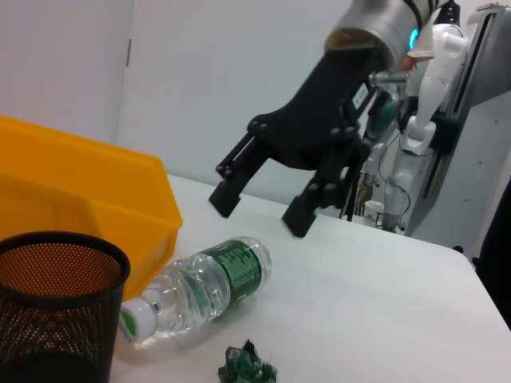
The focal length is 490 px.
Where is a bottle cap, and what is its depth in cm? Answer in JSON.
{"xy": [137, 318], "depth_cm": 36.2}
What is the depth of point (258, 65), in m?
0.762
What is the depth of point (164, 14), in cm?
76.1
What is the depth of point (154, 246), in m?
0.436
